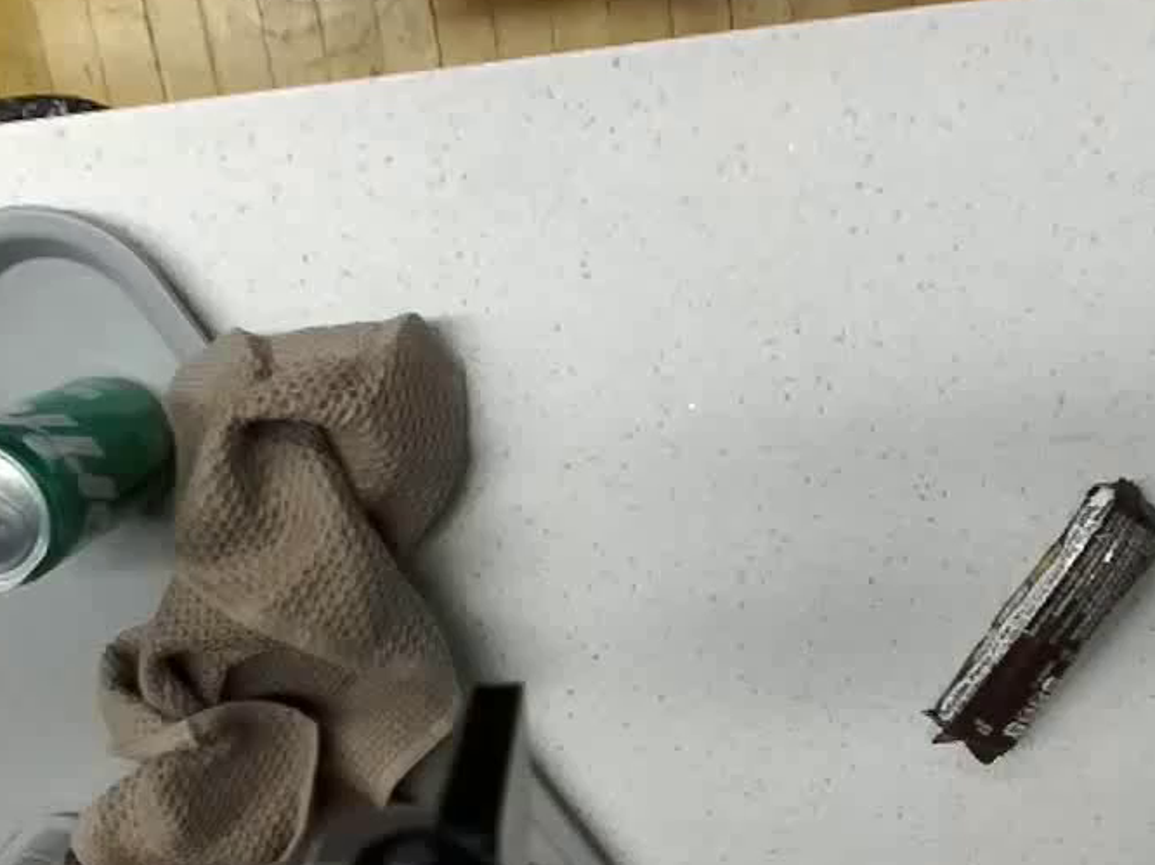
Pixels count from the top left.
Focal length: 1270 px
Q: Give an estimate of the overall length of the dark packet at (1048,624).
A: It comes to about 0.123 m.
Q: Please work out how wide the dark packet at (1048,624) is.
A: About 0.035 m.
Q: How far off is the counter at (828,319) from whoever took this picture?
A: The depth is 0.483 m.
Q: Need depth of the brown cloth at (307,545) from the camera.
A: Close to 0.462 m.
